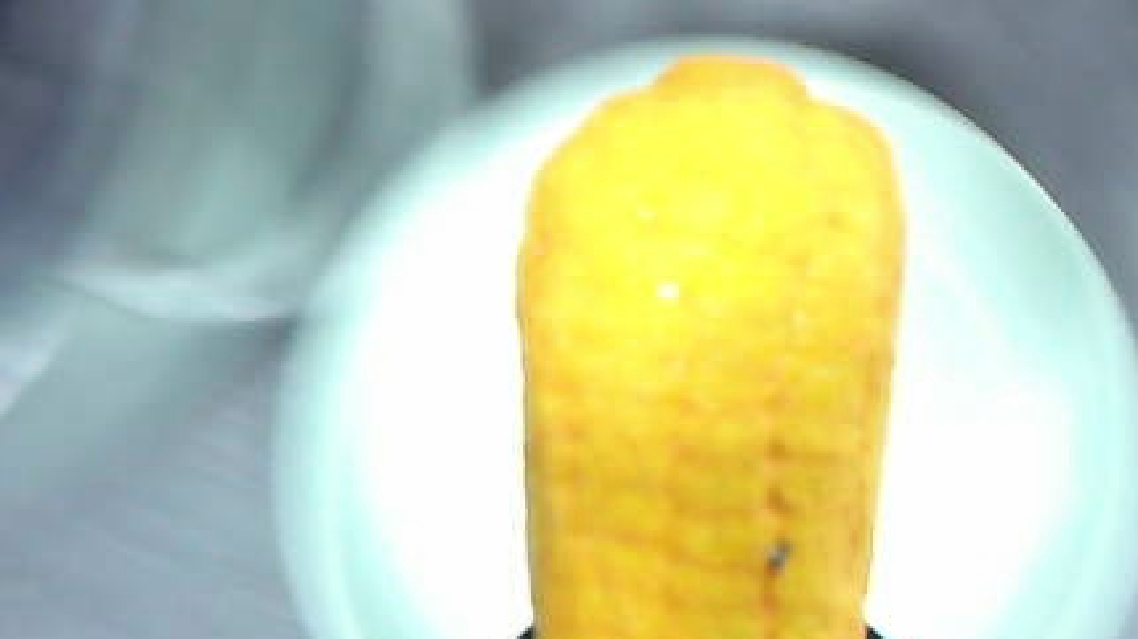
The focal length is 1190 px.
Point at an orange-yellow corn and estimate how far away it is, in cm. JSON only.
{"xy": [712, 258], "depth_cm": 9.5}
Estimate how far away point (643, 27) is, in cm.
28.7
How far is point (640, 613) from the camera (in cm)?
9.6
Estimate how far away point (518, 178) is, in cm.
27.4
